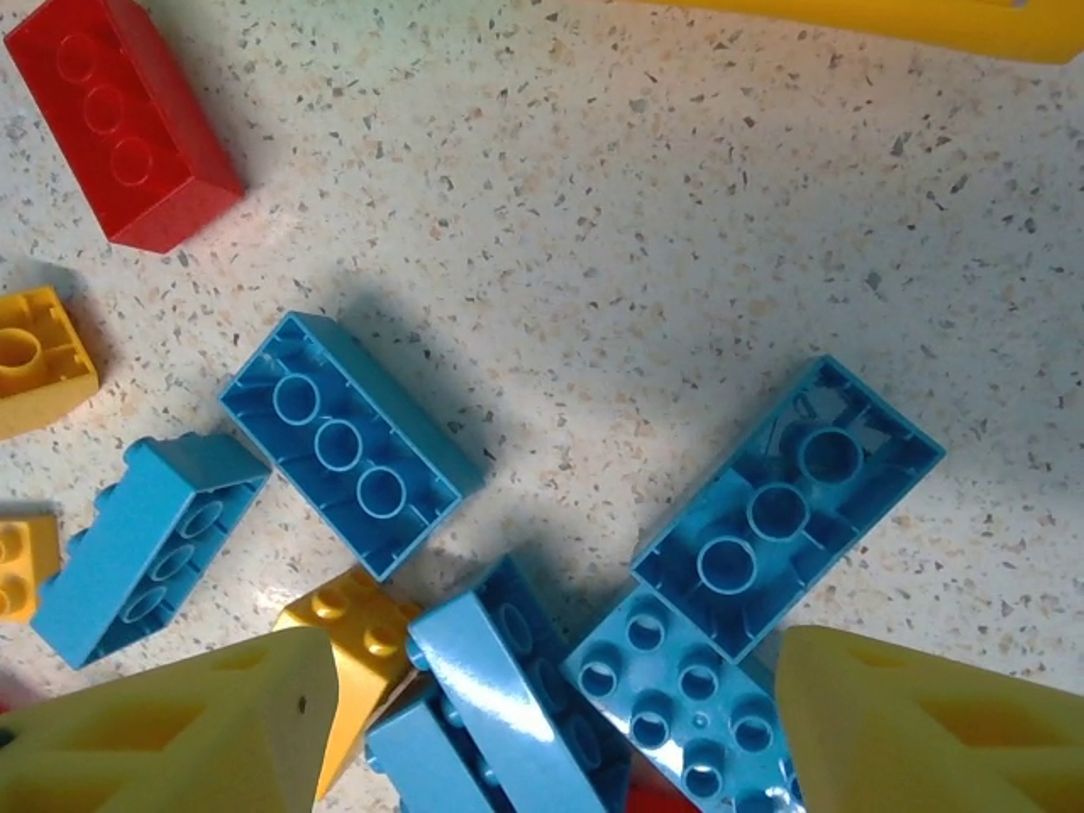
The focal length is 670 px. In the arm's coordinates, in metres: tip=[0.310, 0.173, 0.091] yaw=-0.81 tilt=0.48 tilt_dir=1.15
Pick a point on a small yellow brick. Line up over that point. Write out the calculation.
Small yellow brick: pixel (365, 636)
Where the gripper would land: (613, 540)
Gap right in the picture: about -0.058 m
Gap up in the picture: about -0.021 m
Picture right, in the arm's axes = (cos(yaw), sin(yaw)) = (cos(-0.81), sin(-0.81)) = (0.689, -0.724)
Picture up, in the arm's axes = (-sin(yaw), cos(yaw)) = (0.724, 0.689)
Move = gap right * picture right + gap up * picture up = -0.058 * (0.689, -0.724) + (-0.021) * (0.724, 0.689) = (-0.055, 0.028) m
New position = tip + move = (0.310, 0.173) + (-0.055, 0.028) = (0.255, 0.201) m
Length of the move = sqrt((-0.055)^2 + 0.028^2) = 0.062 m
Lined up before the move (within 0.02 m)? 0.062 >= 0.02, so no
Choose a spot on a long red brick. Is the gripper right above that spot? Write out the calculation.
Long red brick: pixel (117, 119)
Where the gripper would land: (613, 540)
Gap right in the picture: about -0.127 m
Gap up in the picture: about 0.111 m
Picture right, in the arm's axes = (cos(yaw), sin(yaw)) = (cos(-0.81), sin(-0.81)) = (0.689, -0.724)
Picture up, in the arm's axes = (-sin(yaw), cos(yaw)) = (0.724, 0.689)
Move = gap right * picture right + gap up * picture up = -0.127 * (0.689, -0.724) + 0.111 * (0.724, 0.689) = (-0.007, 0.168) m
New position = tip + move = (0.310, 0.173) + (-0.007, 0.168) = (0.303, 0.341) m
Length of the move = sqrt((-0.007)^2 + 0.168^2) = 0.168 m
Lined up (within 0.02 m)? 0.168 >= 0.02, so no
